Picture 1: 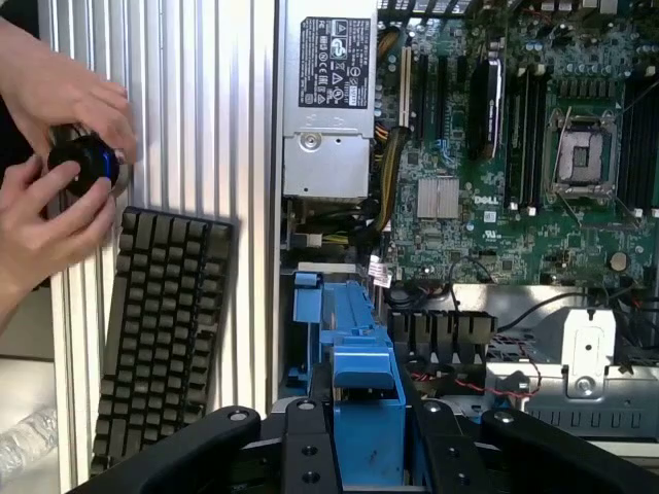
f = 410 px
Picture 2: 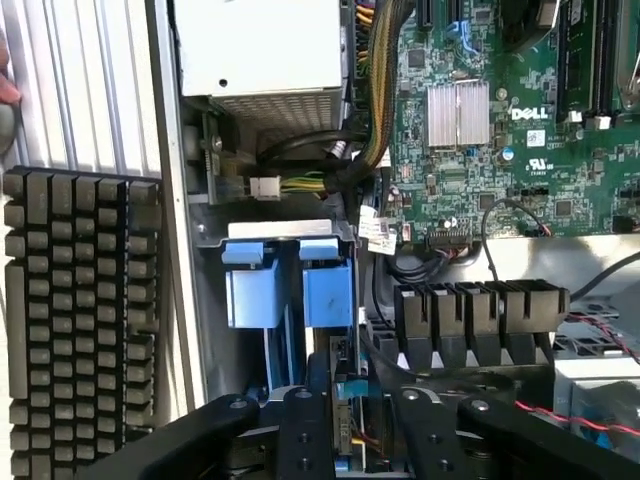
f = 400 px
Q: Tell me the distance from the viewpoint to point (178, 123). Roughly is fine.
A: 16 cm.
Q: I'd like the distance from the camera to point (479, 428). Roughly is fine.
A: 9 cm.
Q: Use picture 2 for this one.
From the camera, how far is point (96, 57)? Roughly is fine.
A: 32 cm.
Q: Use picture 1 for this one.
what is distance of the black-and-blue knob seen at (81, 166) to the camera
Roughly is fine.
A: 42 cm.
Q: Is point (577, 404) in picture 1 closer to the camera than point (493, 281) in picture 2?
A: No.
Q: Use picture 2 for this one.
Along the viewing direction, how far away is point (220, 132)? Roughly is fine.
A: 19 cm.
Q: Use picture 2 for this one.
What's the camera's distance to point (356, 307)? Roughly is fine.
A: 17 cm.
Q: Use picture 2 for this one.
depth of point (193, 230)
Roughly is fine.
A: 16 cm.
